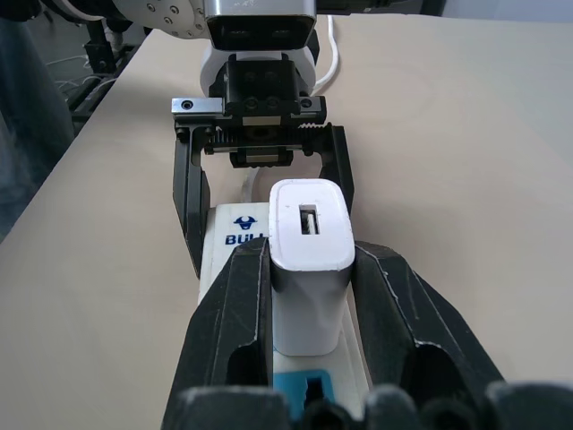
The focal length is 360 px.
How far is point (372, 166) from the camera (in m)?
0.247
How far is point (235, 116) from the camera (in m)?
0.160
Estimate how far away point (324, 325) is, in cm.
10.4
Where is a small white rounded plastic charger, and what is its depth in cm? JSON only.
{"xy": [309, 260], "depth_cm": 8.9}
